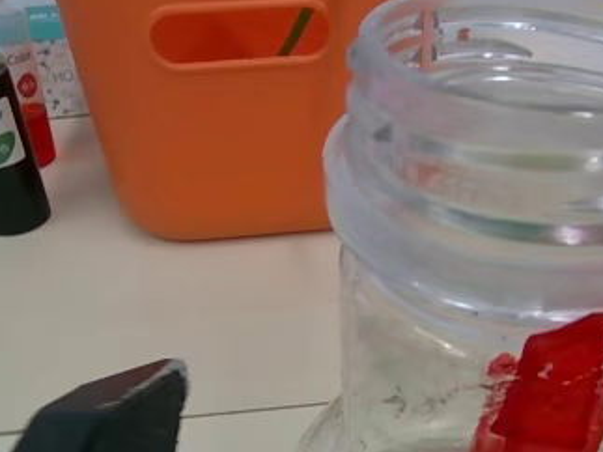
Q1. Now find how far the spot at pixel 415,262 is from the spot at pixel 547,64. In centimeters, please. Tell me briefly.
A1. Looks like 2.3 cm.

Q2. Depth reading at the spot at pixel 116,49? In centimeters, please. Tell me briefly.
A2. The depth is 34.4 cm.

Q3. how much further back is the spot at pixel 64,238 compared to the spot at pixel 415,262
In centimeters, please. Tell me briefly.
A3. The spot at pixel 64,238 is 35.1 cm farther back.

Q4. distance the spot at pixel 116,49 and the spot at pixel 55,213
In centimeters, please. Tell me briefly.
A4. ~13.6 cm

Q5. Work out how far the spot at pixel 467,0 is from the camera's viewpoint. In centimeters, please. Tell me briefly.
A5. Depth: 8.0 cm.

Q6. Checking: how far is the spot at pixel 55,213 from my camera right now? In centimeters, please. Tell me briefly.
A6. Maybe 44.2 cm.

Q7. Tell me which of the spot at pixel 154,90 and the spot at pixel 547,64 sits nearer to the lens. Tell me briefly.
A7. The nearer one is the spot at pixel 547,64.

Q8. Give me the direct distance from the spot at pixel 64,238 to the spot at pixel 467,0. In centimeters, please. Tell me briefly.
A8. The distance is about 37.2 cm.

